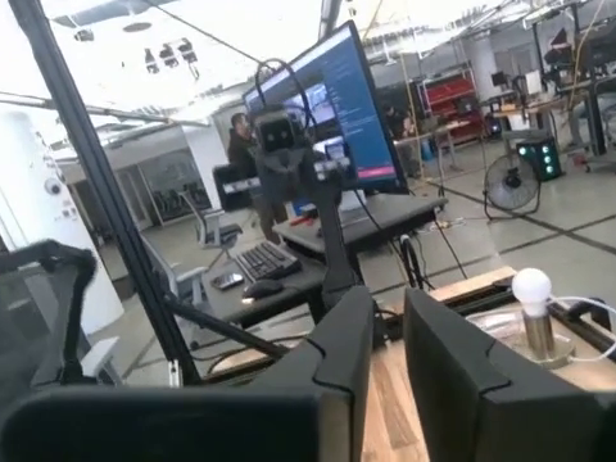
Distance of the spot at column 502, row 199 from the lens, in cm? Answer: about 406 centimetres
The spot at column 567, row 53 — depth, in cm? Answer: about 436 centimetres
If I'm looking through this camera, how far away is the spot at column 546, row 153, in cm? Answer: about 457 centimetres
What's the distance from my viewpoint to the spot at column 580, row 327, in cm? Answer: about 65 centimetres
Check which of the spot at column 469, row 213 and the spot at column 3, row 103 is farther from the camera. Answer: the spot at column 469, row 213
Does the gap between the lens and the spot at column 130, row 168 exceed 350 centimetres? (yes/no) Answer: yes
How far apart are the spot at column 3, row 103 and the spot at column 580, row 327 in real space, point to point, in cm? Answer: about 432 centimetres
